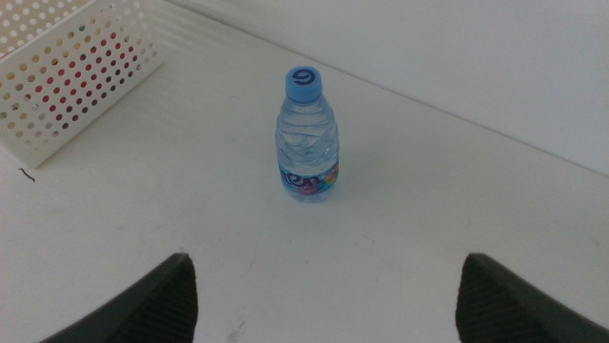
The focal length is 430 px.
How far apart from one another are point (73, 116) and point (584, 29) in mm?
554

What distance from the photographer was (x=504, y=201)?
47.7cm

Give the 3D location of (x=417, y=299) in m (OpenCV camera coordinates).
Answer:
(0.114, 0.121, 0.415)

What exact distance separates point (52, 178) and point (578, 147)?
60.2 cm

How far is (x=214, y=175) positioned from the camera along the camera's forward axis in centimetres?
50.6

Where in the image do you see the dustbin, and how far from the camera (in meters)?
(66, 77), 0.487 meters

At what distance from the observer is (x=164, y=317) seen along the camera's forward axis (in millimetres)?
97

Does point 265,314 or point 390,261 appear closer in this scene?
point 265,314

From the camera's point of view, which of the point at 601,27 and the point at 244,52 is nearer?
the point at 601,27

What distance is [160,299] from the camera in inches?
3.70

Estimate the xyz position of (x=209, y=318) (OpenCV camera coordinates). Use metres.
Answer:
(-0.084, 0.137, 0.408)

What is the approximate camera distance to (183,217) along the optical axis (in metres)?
0.474

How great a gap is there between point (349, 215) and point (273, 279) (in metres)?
0.109

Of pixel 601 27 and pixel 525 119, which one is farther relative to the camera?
pixel 525 119

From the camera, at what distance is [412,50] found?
0.514 meters

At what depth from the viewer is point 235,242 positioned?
0.455 meters

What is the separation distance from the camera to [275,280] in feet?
1.406

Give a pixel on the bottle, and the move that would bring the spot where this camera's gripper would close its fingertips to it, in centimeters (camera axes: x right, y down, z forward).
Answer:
(308, 138), offset (0.2, -6.5, 27.5)

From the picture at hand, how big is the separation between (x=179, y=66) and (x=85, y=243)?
0.286 meters
